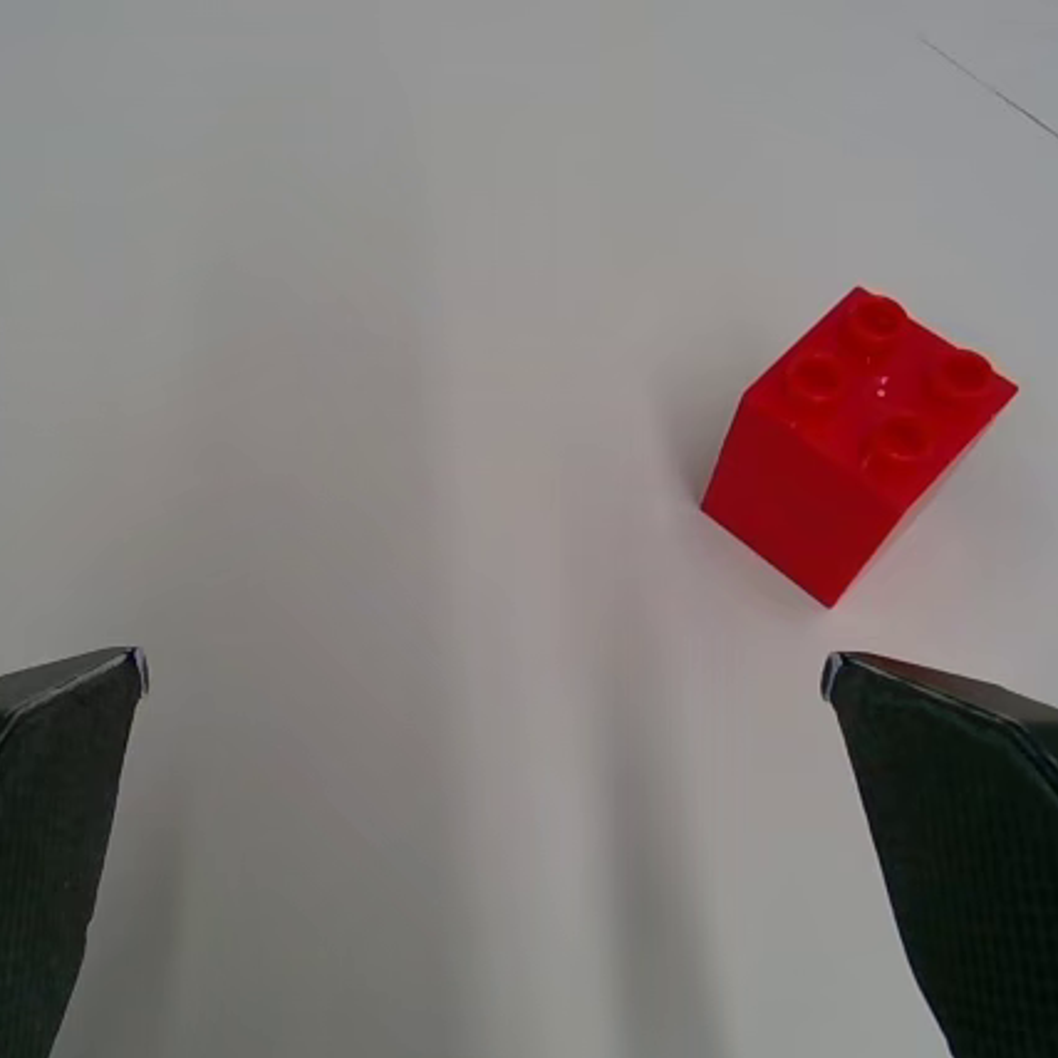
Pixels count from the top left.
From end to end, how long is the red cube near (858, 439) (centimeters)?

4.4 centimeters or so.

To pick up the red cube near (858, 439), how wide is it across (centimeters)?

That'd be about 3.0 centimeters.

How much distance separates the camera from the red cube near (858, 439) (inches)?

I'd say 5.7 inches.

